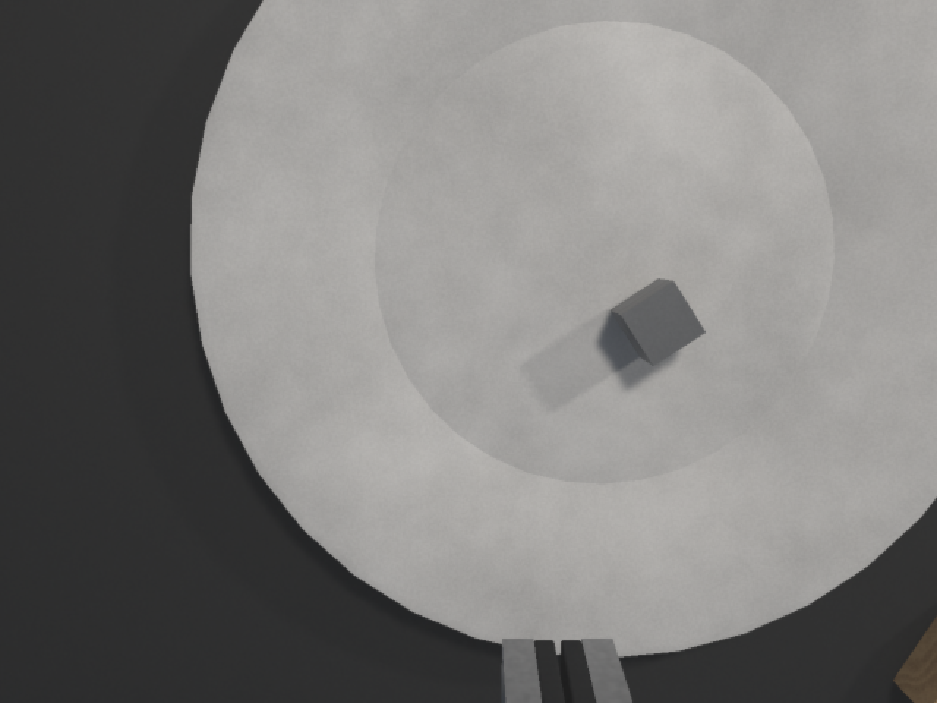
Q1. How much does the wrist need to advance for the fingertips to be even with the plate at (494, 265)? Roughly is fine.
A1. Something like 17 cm.

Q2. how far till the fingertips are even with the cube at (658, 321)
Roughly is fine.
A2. The cube at (658, 321) is 15 cm ahead.

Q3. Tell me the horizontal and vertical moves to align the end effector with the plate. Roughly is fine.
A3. Needs 0 cm to the left and 3 cm up to point at the plate.

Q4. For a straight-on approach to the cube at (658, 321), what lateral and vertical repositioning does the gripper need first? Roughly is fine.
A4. It needs 5 cm to the right and 2 cm up.

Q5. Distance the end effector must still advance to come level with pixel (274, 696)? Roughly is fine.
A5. Estimated 17 cm.

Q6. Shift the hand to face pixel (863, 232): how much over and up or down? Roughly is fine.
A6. Correction is 12 cm to the right and 4 cm up.

